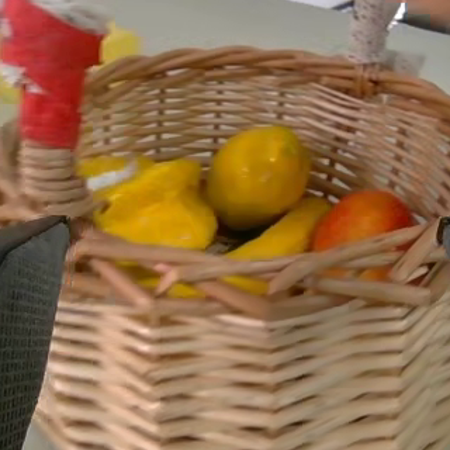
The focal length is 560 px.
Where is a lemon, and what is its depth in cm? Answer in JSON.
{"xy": [256, 180], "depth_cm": 27.3}
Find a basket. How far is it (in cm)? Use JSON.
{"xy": [228, 405], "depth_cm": 15.9}
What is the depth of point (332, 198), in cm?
29.8
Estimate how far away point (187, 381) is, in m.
0.153
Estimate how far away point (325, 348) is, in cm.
15.1
